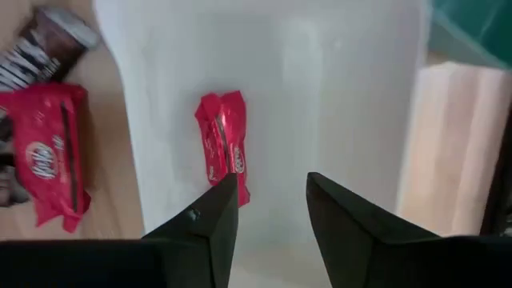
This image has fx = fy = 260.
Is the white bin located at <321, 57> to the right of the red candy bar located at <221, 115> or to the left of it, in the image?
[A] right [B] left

A

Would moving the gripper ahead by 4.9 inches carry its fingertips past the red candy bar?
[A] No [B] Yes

B

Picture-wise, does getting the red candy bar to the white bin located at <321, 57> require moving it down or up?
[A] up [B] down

A

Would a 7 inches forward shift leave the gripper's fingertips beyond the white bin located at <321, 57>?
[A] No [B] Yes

B

